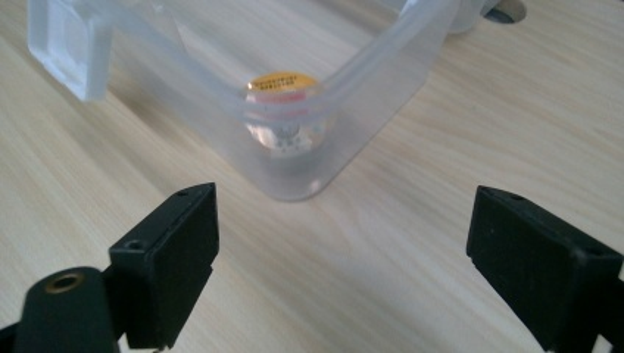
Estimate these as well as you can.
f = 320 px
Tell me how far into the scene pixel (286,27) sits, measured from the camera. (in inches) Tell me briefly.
Around 11.3 inches.
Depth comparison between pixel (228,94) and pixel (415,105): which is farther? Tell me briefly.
Looks like pixel (415,105).
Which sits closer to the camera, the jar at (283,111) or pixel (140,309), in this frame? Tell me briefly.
Pixel (140,309) is closer.
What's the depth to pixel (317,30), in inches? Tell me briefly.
11.2 inches, roughly.
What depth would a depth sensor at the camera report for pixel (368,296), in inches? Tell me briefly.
About 7.2 inches.
